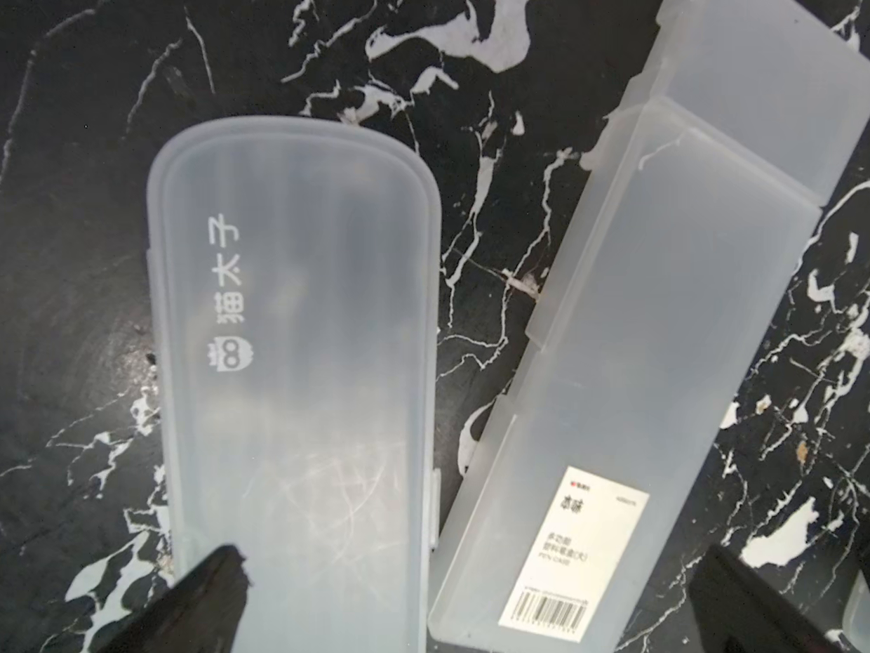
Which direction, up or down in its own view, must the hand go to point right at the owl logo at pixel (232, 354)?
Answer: Up.
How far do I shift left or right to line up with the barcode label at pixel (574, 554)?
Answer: Right 33 millimetres.
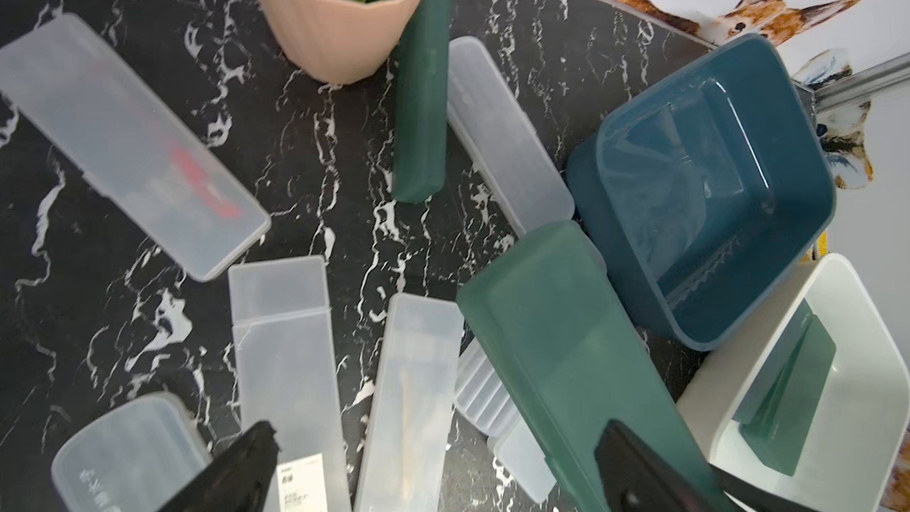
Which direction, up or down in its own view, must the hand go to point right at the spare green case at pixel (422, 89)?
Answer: Up.
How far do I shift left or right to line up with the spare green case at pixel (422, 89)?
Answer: Left 15 millimetres.
